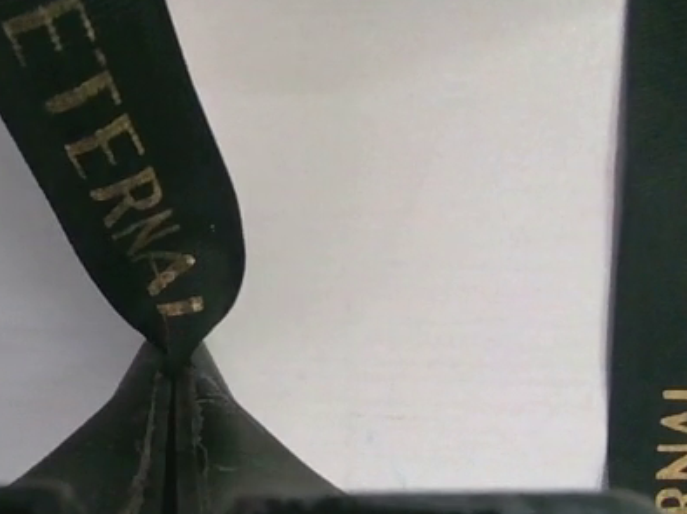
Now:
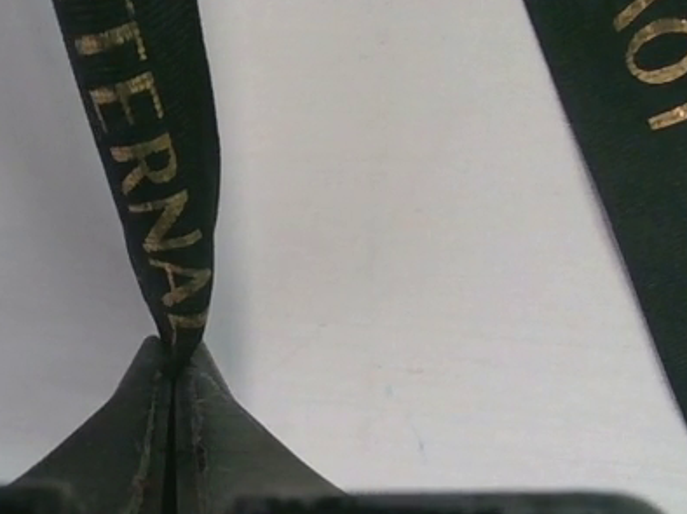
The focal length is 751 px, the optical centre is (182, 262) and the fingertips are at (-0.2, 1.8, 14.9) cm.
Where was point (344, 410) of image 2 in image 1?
[313, 429]
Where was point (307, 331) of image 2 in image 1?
[276, 359]
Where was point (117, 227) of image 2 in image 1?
[71, 252]
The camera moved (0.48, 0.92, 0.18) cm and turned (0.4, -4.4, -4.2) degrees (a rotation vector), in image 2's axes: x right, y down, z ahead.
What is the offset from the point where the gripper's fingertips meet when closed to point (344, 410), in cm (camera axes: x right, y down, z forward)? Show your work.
In image 1: (313, 429)
Lens distortion: small
Without the rotation = (313, 429) rotated by (-0.4, 4.4, 4.2) degrees = (360, 449)
Shift in y = 449 - 410 = 39 px
Pixels from centre = 449 - 262 = 187 px
Depth = (focal length × move down - pixels from centre × move ahead) / shift = (751 × 0.92 - 187 × 0.18) / 39 = (690.92 - 33.66) / 39 = 657.26 / 39 = 16.9 cm
Right of the camera = (x - centre x) × depth / focal length = (344 - 182) × 16.9 / 751 = 3.6 cm
Down from the camera = (y - centre y) × depth / focal length = (410 - 262) × 16.9 / 751 = 3.3 cm
Offset = (right, down, depth) - fingertips = (3.6, 3.3, 16.9) - (-0.2, 1.8, 14.9) = (3.8, 1.5, 2.0) cm
Between the fingers? no
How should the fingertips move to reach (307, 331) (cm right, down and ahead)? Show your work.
In image 1: (276, 359)
Lens distortion: small
Without the rotation = (276, 359) rotated by (-0.4, 4.4, 4.2) degrees = (328, 374)
Shift in y = 374 - 331 = 43 px
Pixels from centre = 374 - 262 = 112 px
Depth = (focal length × move down - pixels from centre × move ahead) / shift = (751 × 0.92 - 112 × 0.18) / 43 = (690.92 - 20.16) / 43 = 670.76 / 43 = 15.6 cm
Right of the camera = (x - centre x) × depth / focal length = (307 - 182) × 15.6 / 751 = 2.6 cm
Down from the camera = (y - centre y) × depth / focal length = (331 - 262) × 15.6 / 751 = 1.4 cm
Offset = (right, down, depth) - fingertips = (2.6, 1.4, 15.6) - (-0.2, 1.8, 14.9) = (2.8, -0.4, 0.7) cm
Between the fingers? maybe
